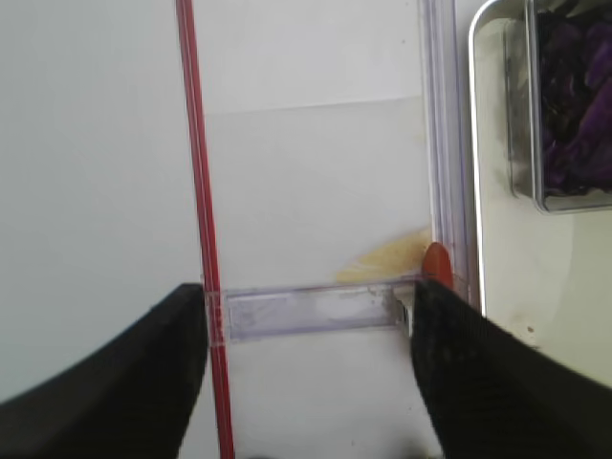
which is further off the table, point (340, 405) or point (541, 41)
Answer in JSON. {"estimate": "point (541, 41)"}
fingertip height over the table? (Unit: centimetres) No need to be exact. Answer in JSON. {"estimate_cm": 21}
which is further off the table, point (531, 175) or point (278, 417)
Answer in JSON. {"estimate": "point (531, 175)"}
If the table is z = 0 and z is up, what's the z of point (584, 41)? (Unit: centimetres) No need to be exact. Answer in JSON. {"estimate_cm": 3}
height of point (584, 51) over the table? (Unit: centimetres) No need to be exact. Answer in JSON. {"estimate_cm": 3}
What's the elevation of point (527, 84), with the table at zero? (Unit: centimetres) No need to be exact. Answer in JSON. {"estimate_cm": 3}
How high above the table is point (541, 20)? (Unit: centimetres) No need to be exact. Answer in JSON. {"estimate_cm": 3}
